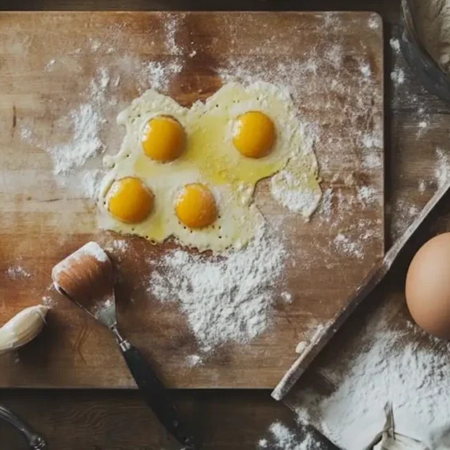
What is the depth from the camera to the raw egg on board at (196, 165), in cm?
94.6
